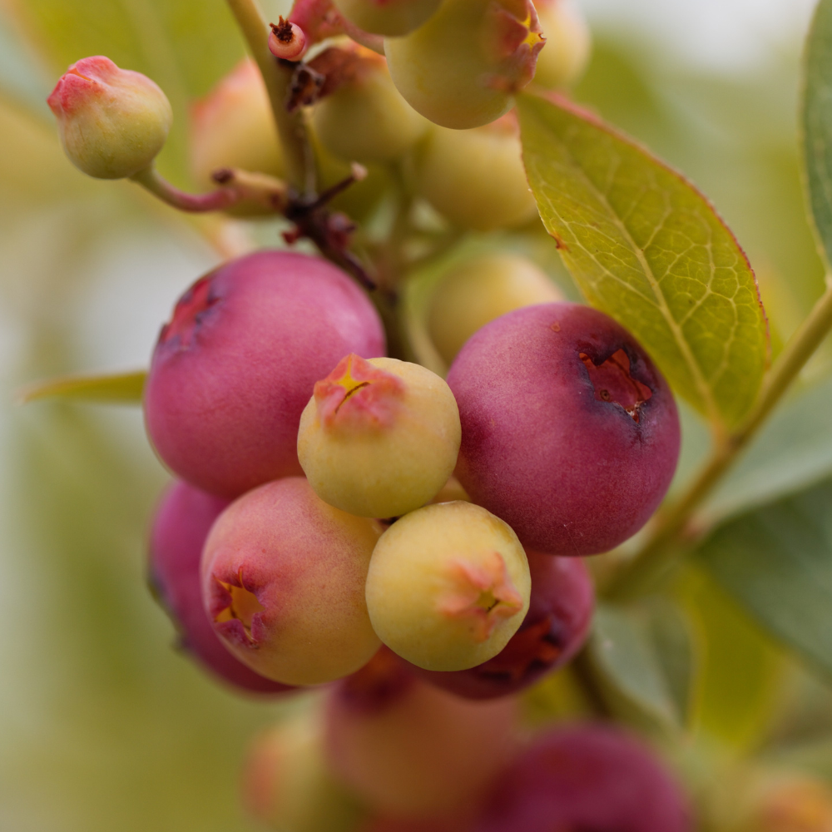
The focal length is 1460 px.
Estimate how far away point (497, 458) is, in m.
0.078
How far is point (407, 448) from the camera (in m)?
0.075
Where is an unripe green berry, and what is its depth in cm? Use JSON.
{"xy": [448, 586], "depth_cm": 7.4}
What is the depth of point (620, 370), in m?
0.082
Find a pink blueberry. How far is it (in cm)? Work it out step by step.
Position in the image: (565, 428)
Edge pixels: (515, 310), (615, 545)
Apparent size = √((615 − 515)² + (545 − 310)²) = 255 px
True size ≈ 1.4 cm
Depth = focal length × true size / apparent size = 1460 × 1.4 / 255 = 8.0 cm
